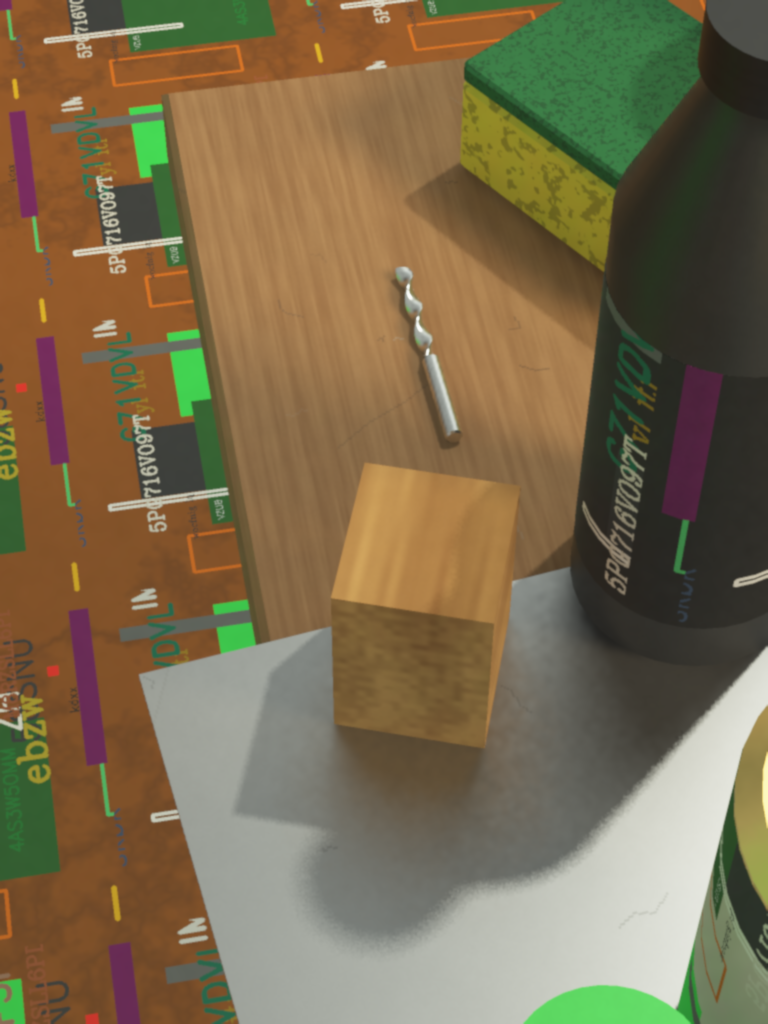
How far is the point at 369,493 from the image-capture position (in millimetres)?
474

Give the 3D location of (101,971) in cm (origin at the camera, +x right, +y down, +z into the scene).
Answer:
(-14.3, 23.3, 111.8)

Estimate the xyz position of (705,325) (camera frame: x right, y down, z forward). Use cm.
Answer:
(6.1, -3.5, 41.8)

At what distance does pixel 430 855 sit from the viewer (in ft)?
1.56

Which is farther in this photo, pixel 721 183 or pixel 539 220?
pixel 539 220

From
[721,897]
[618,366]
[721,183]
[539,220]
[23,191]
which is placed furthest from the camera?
[23,191]

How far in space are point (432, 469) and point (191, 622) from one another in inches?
28.45

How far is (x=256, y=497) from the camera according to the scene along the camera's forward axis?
21.14 inches

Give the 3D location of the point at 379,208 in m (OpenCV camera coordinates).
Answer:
(-0.001, -0.082, 0.599)

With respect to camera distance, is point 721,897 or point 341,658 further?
point 341,658

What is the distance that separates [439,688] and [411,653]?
1.3 centimetres

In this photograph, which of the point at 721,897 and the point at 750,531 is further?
the point at 750,531

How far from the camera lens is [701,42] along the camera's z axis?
1.297 ft

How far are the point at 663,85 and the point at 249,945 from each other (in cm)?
25.3

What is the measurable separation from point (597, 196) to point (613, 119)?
2.0cm

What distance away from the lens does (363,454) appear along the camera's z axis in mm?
546

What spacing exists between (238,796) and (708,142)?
0.18 metres

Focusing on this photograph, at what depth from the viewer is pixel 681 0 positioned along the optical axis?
159.0 centimetres

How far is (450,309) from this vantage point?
1.889 ft

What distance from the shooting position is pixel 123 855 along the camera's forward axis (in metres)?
1.16

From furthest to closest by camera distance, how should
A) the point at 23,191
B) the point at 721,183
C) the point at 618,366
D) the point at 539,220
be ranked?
the point at 23,191 > the point at 539,220 > the point at 618,366 > the point at 721,183

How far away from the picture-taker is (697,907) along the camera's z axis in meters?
0.47

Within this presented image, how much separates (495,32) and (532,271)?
1.02 meters
